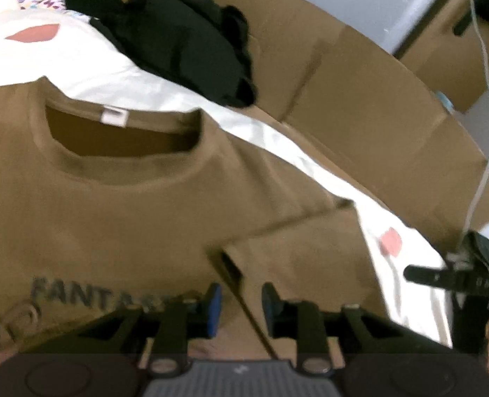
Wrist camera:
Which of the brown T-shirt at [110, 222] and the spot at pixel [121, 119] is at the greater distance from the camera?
The spot at pixel [121, 119]
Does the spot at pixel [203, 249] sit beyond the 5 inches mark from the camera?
Yes
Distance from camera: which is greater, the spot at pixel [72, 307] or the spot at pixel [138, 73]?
The spot at pixel [138, 73]
